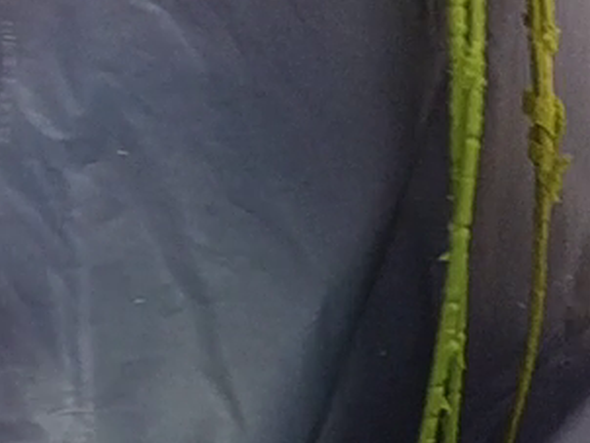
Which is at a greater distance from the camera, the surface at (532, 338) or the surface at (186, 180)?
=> the surface at (532, 338)
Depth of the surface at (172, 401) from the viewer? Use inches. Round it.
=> 6 inches
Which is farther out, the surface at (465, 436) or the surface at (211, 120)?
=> the surface at (465, 436)
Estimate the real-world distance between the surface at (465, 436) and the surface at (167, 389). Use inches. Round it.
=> 5 inches
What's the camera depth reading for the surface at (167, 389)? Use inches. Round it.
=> 6 inches
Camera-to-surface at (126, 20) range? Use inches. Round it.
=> 6 inches
